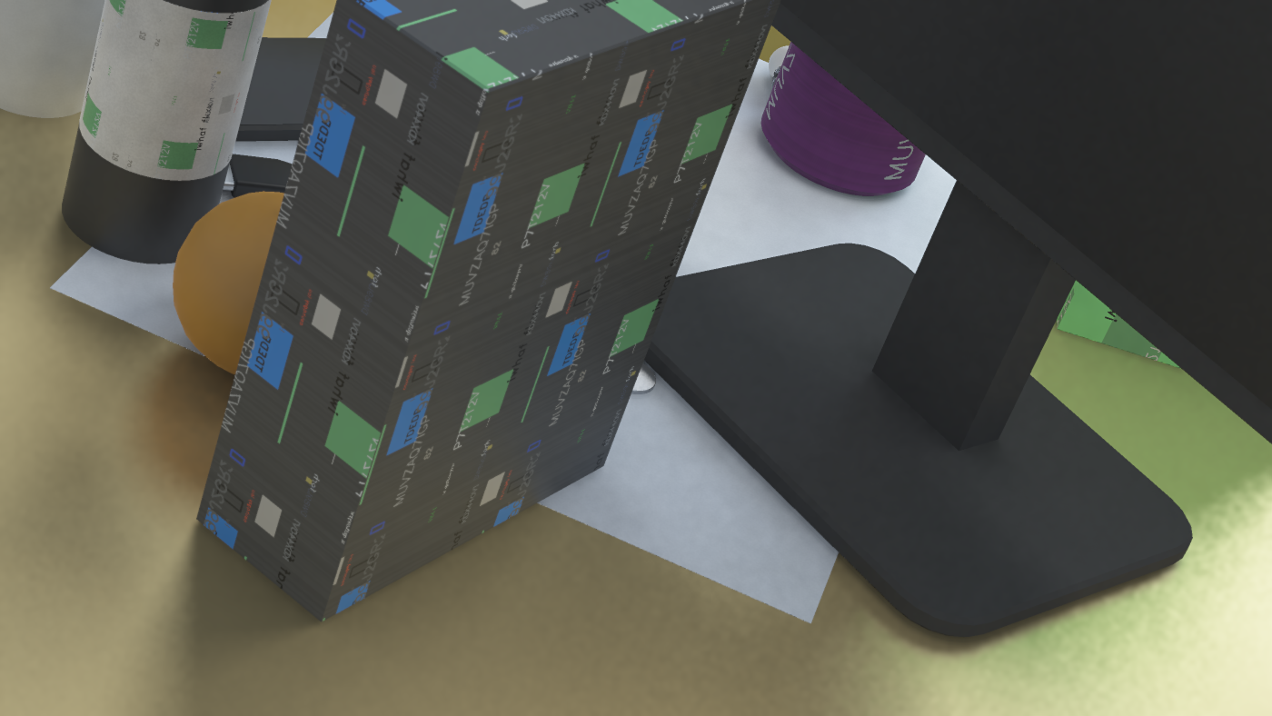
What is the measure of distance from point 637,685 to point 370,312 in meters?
0.175

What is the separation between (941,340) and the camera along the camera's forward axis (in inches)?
41.37

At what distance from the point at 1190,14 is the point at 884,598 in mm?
245

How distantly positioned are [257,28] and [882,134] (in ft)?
1.143

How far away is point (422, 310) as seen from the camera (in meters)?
0.796

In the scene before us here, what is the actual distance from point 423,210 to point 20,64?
0.331m

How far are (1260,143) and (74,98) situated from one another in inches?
19.02

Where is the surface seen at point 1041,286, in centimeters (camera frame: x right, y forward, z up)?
(16.0, 101.0, 2.8)

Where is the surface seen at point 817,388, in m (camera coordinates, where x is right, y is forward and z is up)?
(0.075, 1.060, -0.013)

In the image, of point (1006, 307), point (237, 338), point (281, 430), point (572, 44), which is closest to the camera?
point (572, 44)

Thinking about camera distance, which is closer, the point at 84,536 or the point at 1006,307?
the point at 84,536

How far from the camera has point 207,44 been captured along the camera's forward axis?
3.118 feet

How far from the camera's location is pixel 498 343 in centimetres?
85.3

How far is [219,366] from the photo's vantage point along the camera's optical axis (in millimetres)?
953

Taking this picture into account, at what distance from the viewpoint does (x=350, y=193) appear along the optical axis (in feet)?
2.617

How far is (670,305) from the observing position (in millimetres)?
1077

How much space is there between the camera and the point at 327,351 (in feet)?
2.707

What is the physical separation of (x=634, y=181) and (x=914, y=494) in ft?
0.729

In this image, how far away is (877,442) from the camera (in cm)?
104.1

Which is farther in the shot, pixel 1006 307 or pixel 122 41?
pixel 1006 307

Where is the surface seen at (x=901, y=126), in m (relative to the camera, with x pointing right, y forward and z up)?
(0.107, 1.034, 0.093)

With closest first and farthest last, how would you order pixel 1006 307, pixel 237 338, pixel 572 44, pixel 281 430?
1. pixel 572 44
2. pixel 281 430
3. pixel 237 338
4. pixel 1006 307
